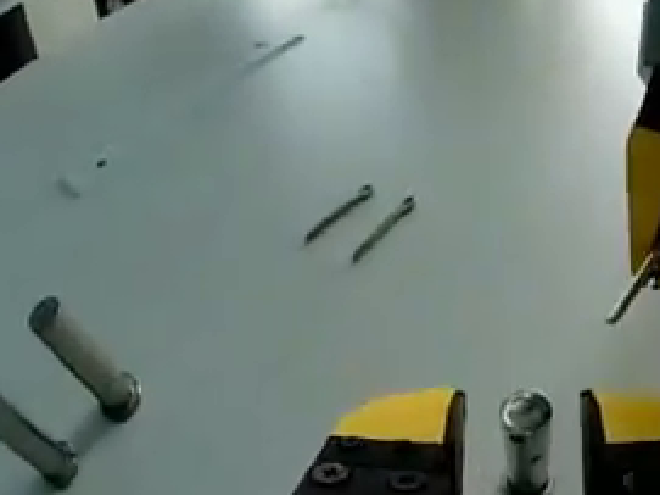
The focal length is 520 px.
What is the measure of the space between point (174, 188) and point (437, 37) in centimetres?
27.8

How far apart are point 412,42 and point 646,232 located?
1.220ft

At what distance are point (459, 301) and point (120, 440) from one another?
7.14 inches

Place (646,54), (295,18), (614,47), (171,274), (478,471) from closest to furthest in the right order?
(646,54)
(478,471)
(171,274)
(614,47)
(295,18)

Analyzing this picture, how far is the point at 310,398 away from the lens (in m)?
0.22

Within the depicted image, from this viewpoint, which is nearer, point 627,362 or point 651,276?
point 651,276

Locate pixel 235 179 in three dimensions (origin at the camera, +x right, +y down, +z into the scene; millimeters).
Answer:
(-67, -44, 353)

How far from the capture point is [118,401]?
0.23 m

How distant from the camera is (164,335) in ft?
0.88

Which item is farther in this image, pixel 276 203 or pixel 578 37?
pixel 578 37

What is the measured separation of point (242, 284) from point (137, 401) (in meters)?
0.09

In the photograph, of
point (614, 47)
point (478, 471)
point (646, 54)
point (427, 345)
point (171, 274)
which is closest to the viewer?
point (646, 54)

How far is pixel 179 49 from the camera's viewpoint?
0.60 metres

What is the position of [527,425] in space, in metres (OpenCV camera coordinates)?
(0.047, 0.047, 0.121)

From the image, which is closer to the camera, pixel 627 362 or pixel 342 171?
pixel 627 362

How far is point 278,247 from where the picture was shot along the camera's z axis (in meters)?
0.29

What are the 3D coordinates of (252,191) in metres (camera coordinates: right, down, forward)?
(-0.052, -0.035, 0.337)

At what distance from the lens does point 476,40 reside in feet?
1.42

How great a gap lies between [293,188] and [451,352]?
6.22 inches

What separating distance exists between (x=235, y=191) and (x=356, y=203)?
91 millimetres

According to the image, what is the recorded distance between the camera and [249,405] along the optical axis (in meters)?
0.22

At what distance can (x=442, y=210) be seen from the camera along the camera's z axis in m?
0.28

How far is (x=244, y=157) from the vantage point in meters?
0.37
